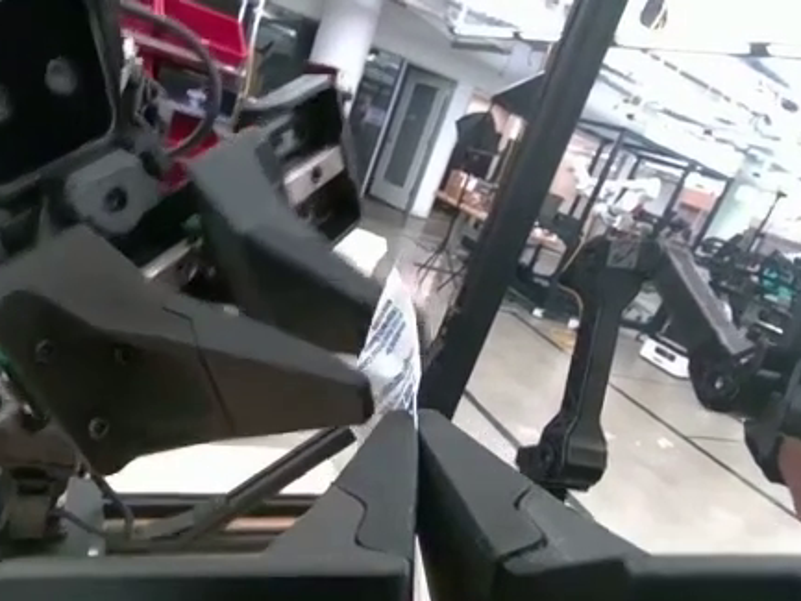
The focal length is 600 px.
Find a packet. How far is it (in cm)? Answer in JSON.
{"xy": [396, 385], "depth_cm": 11.8}
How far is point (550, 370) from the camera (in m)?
4.43
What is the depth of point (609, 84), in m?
4.85
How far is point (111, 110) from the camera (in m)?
0.17
